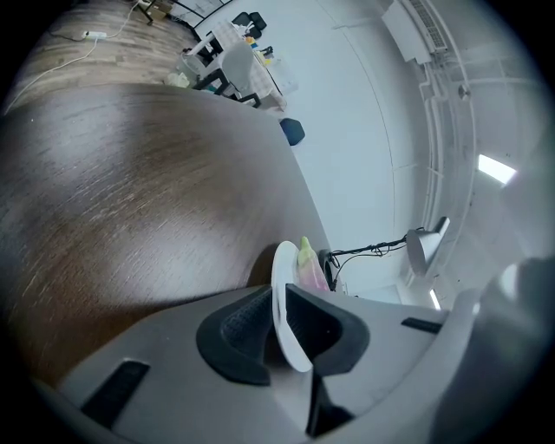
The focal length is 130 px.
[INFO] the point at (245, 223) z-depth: 4.9 inches.
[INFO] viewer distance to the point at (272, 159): 9.5 inches.
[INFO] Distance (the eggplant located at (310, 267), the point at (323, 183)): 94.2 inches.
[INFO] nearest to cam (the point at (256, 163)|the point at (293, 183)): The point at (256, 163).
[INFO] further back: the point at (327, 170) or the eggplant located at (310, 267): The point at (327, 170).
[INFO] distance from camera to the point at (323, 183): 90.3 inches.
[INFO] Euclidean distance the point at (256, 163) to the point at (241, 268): 5.5 inches.
